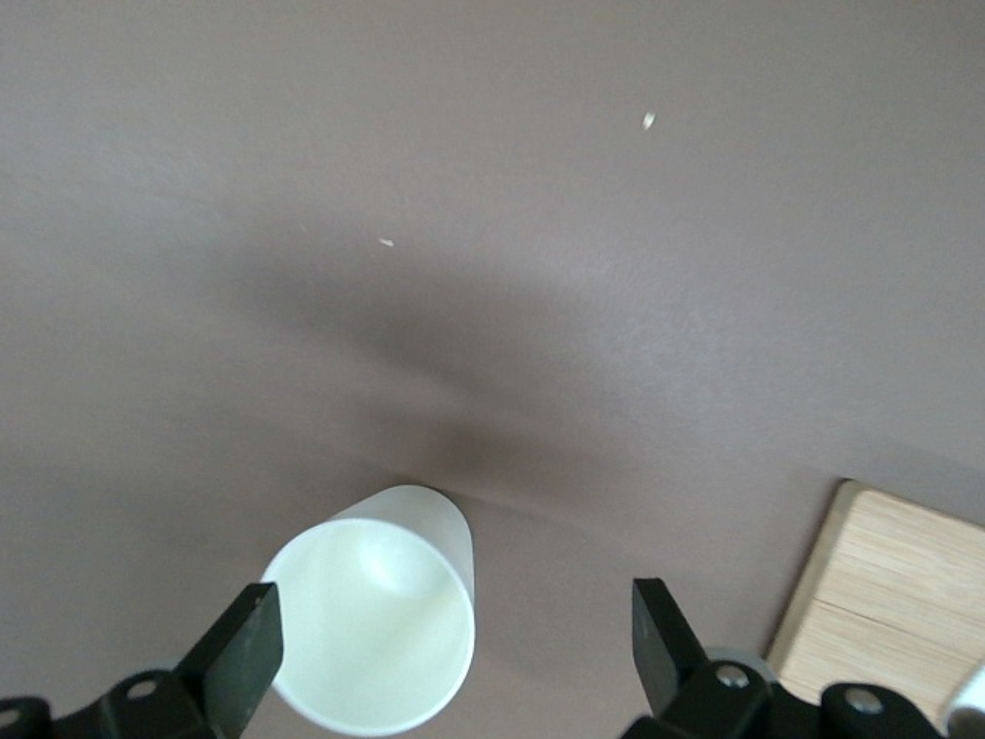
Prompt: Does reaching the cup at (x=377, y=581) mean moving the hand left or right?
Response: Left.

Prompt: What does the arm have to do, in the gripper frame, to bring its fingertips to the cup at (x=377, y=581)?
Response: Left by 4.3 centimetres, then down by 5.0 centimetres, then forward by 10.7 centimetres.

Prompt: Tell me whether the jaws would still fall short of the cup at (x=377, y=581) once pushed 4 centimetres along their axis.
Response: yes

